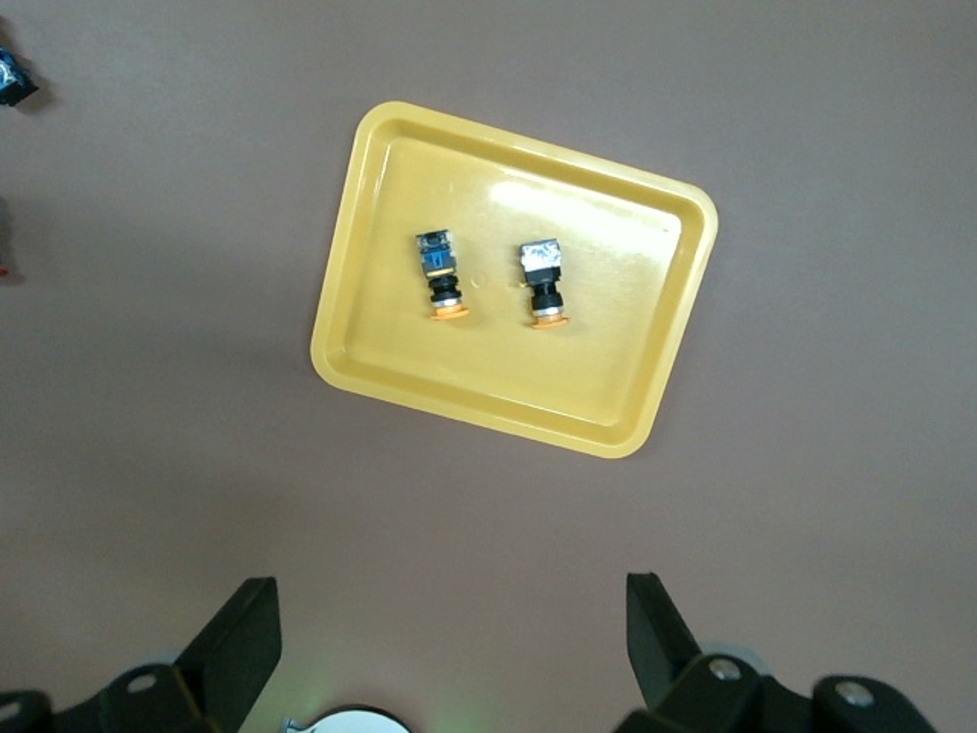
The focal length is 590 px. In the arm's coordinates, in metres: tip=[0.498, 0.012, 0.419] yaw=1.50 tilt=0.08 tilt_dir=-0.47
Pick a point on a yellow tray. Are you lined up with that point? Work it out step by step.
Yellow tray: pixel (577, 385)
Spot straight below the gripper: (489, 349)
Gap right in the image ~ 0.087 m
Gap up in the image ~ -0.037 m
Image right, in the arm's axes = (cos(yaw), sin(yaw)) = (cos(1.50), sin(1.50)) = (0.071, 0.997)
Image up, in the arm's axes = (-sin(yaw), cos(yaw)) = (-0.997, 0.071)
Move = gap right * image right + gap up * image up = 0.087 * (0.071, 0.997) + (-0.037) * (-0.997, 0.071) = (0.043, 0.084) m
Target = tip + move = (0.498, 0.012) + (0.043, 0.084) = (0.541, 0.096) m
Distance to move = sqrt(0.043**2 + 0.084**2) = 0.094 m
Lined up (within 0.02 m)? 0.094 >= 0.02, so no
